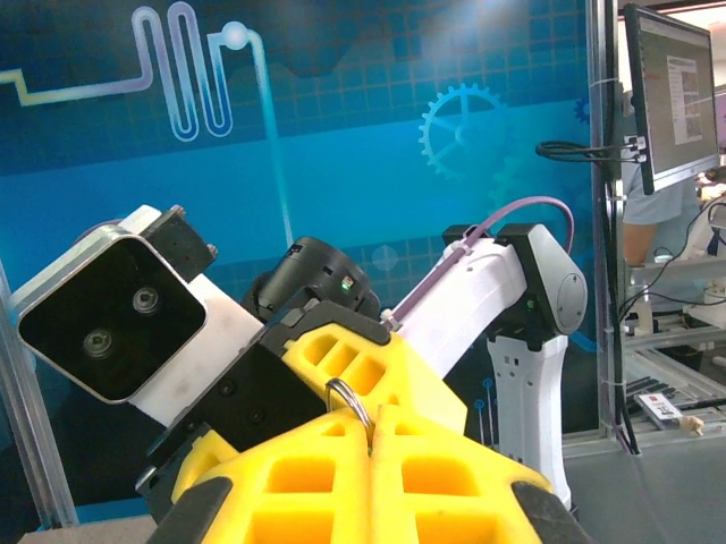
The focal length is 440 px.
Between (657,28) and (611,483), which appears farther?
(611,483)

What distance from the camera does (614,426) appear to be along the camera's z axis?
30.62 inches

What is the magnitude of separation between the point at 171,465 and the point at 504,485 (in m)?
0.116

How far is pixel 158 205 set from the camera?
714 mm

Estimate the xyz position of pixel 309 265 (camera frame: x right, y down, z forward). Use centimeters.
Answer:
(-3.1, -0.3, 25.2)

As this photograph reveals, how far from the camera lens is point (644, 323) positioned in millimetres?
1167

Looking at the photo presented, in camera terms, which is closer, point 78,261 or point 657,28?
point 78,261

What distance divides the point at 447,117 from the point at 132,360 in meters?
0.655

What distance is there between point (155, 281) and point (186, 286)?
0.035 feet

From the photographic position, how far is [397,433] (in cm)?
8.0

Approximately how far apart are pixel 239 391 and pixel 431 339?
0.188 meters

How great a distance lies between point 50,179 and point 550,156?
755mm

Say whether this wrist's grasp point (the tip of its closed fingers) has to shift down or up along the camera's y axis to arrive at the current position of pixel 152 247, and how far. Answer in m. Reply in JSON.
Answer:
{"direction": "up", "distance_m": 0.042}

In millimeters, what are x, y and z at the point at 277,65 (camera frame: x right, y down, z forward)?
(-132, -317, 676)

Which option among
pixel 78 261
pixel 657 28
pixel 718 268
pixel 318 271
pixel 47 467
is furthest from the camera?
pixel 47 467

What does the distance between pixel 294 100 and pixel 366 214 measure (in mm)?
212

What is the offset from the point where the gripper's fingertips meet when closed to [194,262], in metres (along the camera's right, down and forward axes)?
(-0.060, -0.037, 0.061)

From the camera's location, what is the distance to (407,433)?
3.15 inches

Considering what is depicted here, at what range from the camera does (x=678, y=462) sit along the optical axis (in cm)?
70.3

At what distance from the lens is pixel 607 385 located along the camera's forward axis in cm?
77.2

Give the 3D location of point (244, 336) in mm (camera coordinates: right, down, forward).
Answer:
(-50, 27, 185)

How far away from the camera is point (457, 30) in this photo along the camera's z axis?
675 mm

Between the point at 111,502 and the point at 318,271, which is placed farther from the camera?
the point at 111,502

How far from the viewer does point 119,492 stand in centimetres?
82.0

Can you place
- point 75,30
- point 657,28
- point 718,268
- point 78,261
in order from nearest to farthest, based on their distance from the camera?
point 78,261 → point 657,28 → point 75,30 → point 718,268

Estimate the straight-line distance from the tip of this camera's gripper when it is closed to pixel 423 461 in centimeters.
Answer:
2.4

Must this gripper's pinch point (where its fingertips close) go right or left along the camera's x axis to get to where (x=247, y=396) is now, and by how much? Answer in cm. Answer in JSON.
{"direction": "left", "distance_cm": 4.2}
